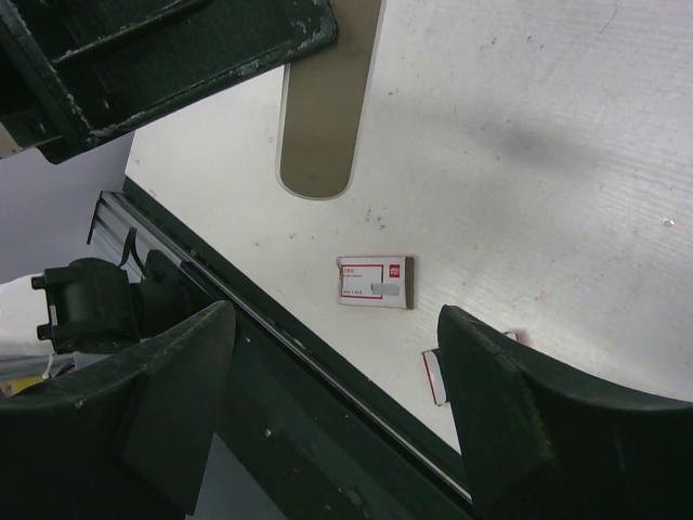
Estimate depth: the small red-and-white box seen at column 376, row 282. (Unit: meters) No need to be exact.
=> approx. 0.33 meters
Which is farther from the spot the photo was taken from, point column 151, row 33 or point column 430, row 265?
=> point column 430, row 265
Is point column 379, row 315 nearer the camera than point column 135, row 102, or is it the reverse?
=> point column 135, row 102
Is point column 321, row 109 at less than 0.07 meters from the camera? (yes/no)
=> no
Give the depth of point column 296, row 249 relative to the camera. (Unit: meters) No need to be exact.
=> approx. 0.40 meters
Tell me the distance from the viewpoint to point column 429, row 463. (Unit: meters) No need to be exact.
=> approx. 0.31 meters
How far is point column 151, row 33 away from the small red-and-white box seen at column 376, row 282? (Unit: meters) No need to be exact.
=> approx. 0.24 meters
